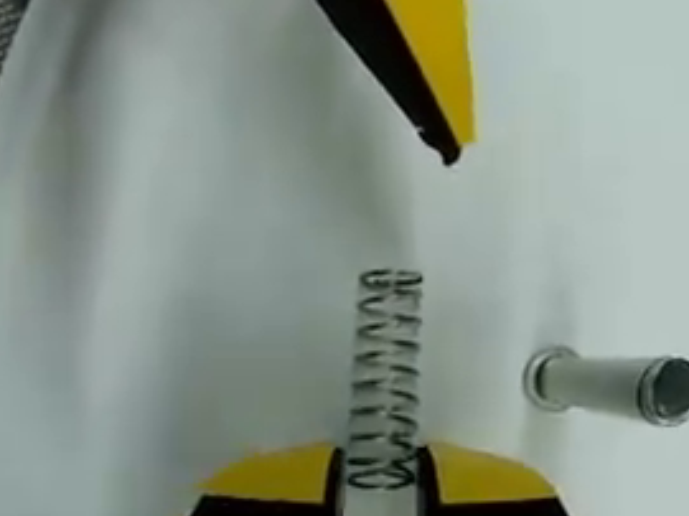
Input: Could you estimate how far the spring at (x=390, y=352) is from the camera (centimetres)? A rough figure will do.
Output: around 12 centimetres
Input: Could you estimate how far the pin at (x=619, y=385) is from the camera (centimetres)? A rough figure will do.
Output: around 8 centimetres
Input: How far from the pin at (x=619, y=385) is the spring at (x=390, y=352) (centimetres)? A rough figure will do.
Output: around 6 centimetres
